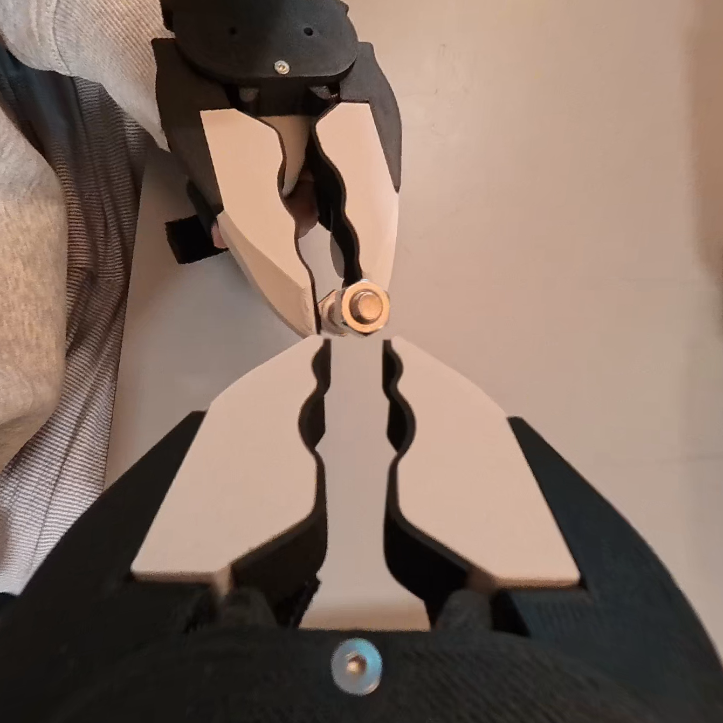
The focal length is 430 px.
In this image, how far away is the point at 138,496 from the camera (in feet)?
0.24

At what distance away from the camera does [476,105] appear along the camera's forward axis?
0.35 meters

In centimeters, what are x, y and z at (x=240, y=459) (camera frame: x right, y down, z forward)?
(-2.3, 1.9, 8.3)

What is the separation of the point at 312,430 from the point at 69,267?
275 mm

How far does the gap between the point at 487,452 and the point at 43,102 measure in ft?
1.22

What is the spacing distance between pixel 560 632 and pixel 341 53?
20.6 centimetres

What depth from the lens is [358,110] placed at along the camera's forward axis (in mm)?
180

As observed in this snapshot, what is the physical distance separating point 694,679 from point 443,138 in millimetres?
354

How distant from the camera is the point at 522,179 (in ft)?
1.15

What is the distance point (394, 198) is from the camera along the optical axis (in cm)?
17.6

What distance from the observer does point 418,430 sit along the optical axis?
9.2cm

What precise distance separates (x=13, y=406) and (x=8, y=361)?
2.4cm

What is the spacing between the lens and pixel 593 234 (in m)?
0.36

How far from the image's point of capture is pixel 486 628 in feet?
0.19

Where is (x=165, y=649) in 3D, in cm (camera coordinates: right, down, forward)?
(-2.3, 3.4, 5.1)

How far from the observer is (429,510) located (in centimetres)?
7.4

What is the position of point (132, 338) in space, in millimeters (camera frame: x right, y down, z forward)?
(-141, -14, 266)
